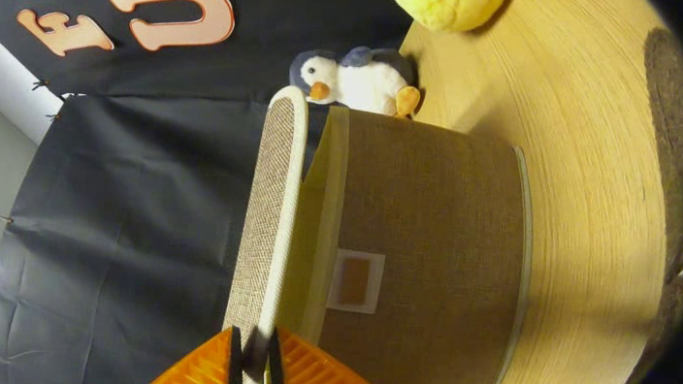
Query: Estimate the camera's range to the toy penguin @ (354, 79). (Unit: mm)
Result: About 491 mm.
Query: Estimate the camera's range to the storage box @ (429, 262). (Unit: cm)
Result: 18.2 cm.
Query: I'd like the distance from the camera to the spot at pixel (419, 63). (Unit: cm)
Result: I'd say 50.8 cm.
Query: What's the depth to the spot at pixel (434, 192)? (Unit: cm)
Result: The spot at pixel (434, 192) sits about 19.8 cm away.
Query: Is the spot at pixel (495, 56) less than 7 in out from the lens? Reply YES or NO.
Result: NO.
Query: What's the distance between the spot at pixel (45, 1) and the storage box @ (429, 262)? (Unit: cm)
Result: Approximately 112.1 cm.
